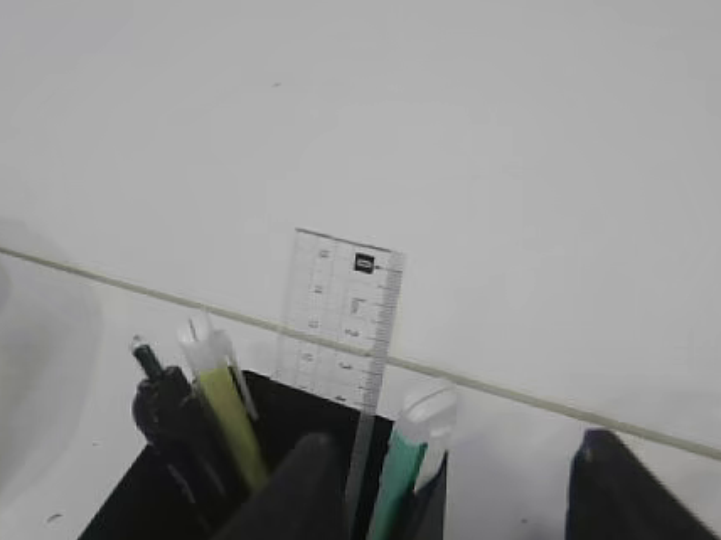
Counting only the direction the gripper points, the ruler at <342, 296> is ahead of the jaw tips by 0.10m.
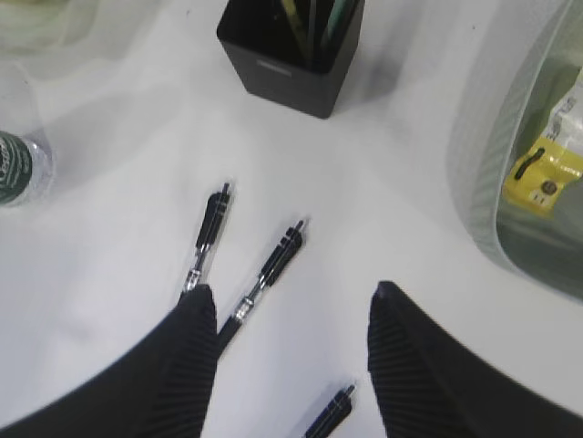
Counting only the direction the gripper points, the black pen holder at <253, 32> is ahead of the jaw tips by 0.25m.
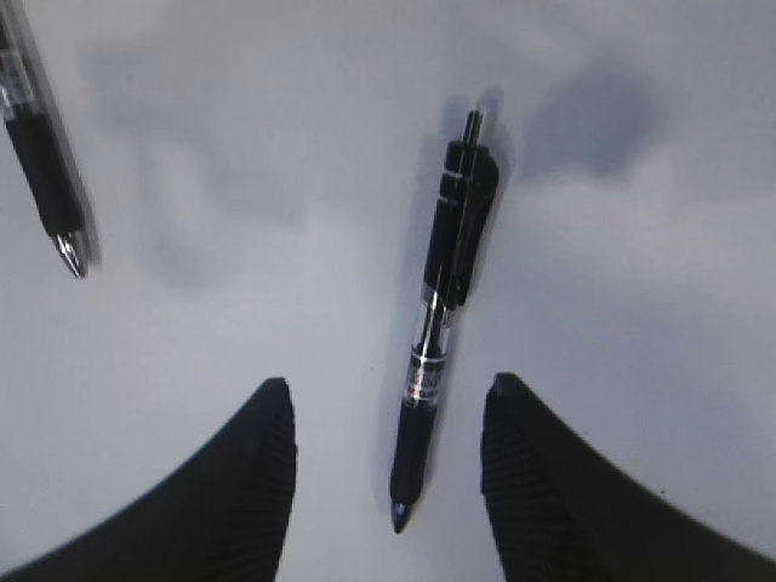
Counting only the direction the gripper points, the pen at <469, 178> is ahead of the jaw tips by 0.06m.
